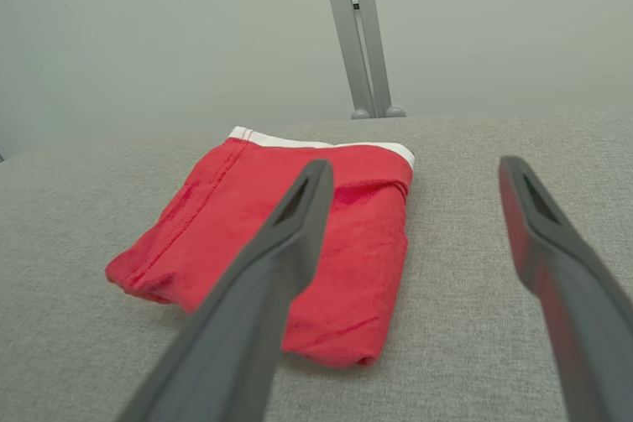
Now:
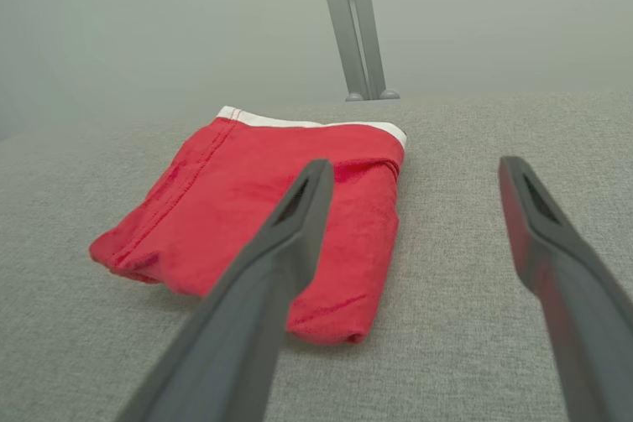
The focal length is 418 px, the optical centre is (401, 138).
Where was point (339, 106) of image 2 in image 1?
[346, 125]
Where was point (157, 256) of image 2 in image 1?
[171, 276]
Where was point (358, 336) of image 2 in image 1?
[369, 359]
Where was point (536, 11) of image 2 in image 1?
[541, 29]
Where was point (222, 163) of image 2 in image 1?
[233, 183]
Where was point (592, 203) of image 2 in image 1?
[599, 224]
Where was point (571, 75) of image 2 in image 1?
[575, 92]
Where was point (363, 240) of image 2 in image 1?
[373, 262]
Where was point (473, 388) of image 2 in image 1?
[483, 412]
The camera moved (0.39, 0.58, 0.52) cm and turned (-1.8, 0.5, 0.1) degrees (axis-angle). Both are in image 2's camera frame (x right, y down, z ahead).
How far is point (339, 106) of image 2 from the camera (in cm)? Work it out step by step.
Same point in image 1: (346, 125)
Lens distortion: small
Corrected for the turn = (346, 125) rotated by (1.8, -0.5, -0.1) degrees = (342, 112)
Shift in y = 112 - 106 = 6 px, too small to triangulate
Depth ≈ 47.8 cm
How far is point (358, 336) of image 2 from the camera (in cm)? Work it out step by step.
Same point in image 1: (369, 359)
Lens distortion: small
Corrected for the turn = (369, 359) rotated by (1.8, -0.5, -0.1) degrees = (366, 343)
Shift in x = 366 - 358 = 8 px, too small to triangulate
Depth ≈ 20.6 cm
